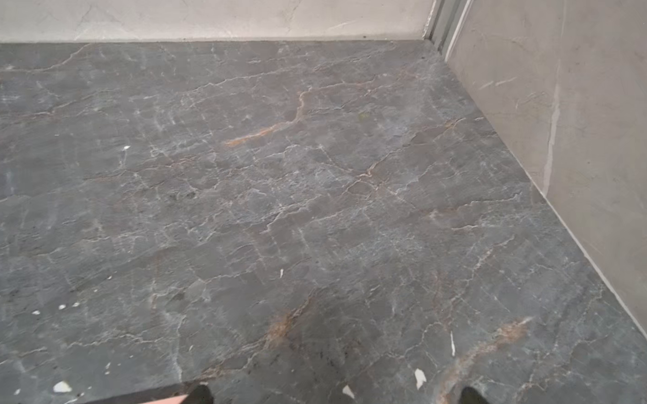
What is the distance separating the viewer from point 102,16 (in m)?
0.378

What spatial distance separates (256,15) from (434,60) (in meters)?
0.239

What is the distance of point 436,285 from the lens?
0.231 metres

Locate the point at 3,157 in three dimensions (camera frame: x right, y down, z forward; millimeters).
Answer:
(-256, -32, 265)

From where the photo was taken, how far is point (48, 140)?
0.279 m

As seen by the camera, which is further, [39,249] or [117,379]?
[39,249]

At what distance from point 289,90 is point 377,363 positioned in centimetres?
27.5

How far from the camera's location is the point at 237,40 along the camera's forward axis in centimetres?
42.3

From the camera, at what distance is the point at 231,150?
0.293 m

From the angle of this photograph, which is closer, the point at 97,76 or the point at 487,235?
the point at 487,235

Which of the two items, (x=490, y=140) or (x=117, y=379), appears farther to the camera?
(x=490, y=140)

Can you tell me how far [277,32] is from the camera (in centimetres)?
43.3

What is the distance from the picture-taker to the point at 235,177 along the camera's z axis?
274 mm

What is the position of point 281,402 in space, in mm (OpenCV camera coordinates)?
(-25, 112, 178)

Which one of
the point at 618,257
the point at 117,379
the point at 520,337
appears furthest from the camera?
the point at 618,257

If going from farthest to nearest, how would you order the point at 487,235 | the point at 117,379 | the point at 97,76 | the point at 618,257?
the point at 97,76 → the point at 618,257 → the point at 487,235 → the point at 117,379

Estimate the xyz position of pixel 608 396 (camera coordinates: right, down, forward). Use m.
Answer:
(0.196, 0.125, 0.193)

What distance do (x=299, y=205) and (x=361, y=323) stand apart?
4.11 inches

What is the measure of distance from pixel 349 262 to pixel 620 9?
0.329 m

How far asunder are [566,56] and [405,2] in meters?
0.218

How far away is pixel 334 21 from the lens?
0.440m

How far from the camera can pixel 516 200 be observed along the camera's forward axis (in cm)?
29.0

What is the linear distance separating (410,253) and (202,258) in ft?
0.524
